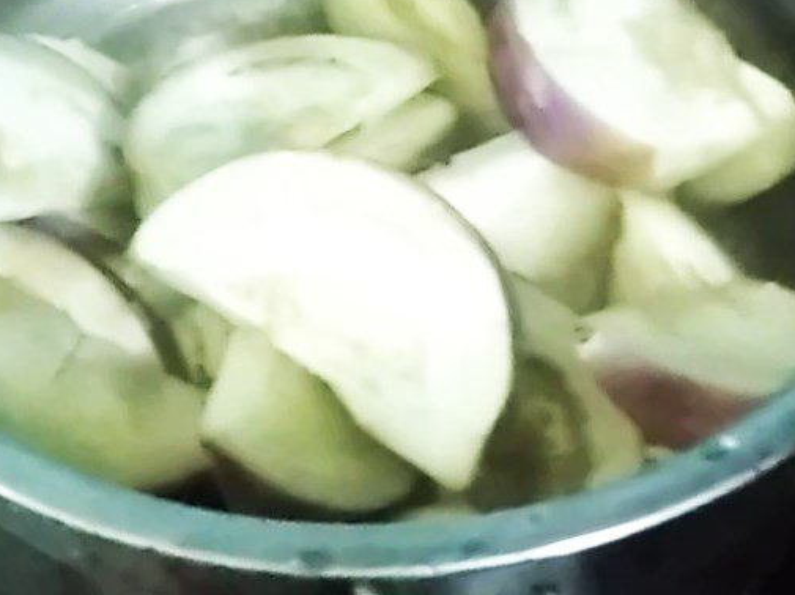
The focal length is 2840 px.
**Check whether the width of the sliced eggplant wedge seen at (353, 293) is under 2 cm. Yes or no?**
no

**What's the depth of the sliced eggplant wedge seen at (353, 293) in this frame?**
46.8 cm

